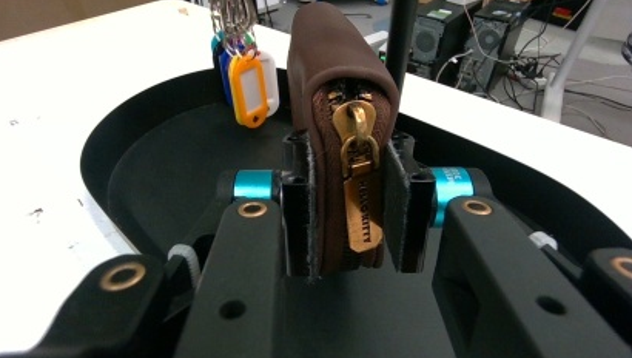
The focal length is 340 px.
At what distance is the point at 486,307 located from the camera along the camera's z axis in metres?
0.058

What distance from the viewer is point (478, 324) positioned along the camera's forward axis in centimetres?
6.2

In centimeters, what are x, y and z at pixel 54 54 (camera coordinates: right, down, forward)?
(-27.6, -13.1, 35.3)

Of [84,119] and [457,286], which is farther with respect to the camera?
[84,119]

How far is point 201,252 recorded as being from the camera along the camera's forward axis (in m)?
0.073

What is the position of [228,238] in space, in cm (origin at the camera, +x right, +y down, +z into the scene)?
(-1.6, 1.1, 6.4)

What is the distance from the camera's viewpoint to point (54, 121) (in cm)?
26.0

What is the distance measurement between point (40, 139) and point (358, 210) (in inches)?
10.11

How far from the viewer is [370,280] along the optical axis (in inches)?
6.17

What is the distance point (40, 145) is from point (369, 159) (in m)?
0.253

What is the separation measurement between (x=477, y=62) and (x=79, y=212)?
5.074 ft

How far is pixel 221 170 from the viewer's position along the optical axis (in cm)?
21.3

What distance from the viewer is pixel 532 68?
1.599 meters

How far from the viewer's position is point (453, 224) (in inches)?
2.83

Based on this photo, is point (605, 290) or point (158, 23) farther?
point (158, 23)

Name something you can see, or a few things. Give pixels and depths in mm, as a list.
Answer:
- black oval tray (131, 139): 228 mm
- brown zip pouch (335, 77): 95 mm

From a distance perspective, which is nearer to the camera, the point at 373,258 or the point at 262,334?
the point at 262,334

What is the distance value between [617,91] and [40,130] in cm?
202.8
